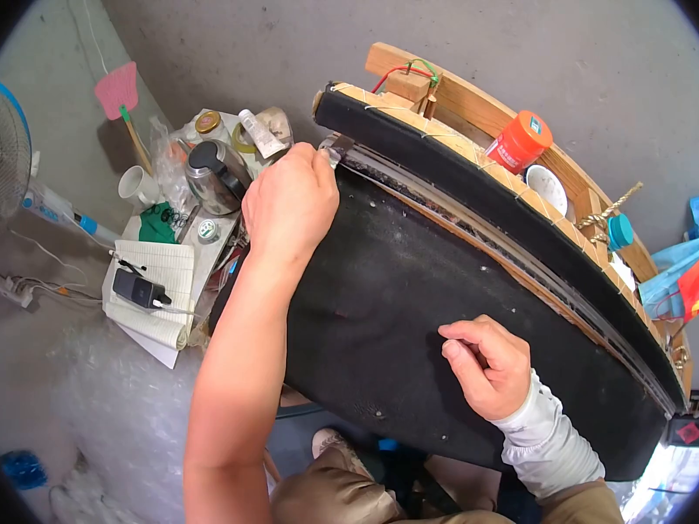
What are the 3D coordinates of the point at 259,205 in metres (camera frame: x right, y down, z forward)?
(-0.076, -0.047, 0.213)

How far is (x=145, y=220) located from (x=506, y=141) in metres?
0.700

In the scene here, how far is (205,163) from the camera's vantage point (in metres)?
0.383

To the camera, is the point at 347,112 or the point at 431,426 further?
the point at 431,426

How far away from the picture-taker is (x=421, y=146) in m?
0.202

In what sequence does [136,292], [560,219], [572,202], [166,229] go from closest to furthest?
[560,219], [572,202], [136,292], [166,229]

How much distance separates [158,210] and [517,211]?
65.6 cm

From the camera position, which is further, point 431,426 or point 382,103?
point 431,426

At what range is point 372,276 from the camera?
0.842ft

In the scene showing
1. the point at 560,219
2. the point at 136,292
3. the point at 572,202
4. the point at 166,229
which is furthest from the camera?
the point at 166,229

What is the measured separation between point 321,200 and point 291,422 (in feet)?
1.738

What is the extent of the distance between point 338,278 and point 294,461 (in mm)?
560

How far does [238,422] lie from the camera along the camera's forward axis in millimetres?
170

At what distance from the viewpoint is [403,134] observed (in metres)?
0.200

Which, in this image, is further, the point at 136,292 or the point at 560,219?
the point at 136,292

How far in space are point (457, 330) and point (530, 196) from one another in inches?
5.36

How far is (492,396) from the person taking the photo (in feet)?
0.602

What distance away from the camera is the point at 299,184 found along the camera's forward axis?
0.206 metres

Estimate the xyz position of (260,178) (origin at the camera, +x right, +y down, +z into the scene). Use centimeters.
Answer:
(-7.8, -7.2, 21.7)

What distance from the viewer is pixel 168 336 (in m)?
0.441

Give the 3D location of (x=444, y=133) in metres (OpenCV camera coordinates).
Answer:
(0.082, -0.110, 0.202)

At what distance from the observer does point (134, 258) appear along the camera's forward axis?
464mm

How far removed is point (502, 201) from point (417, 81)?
13.4 cm
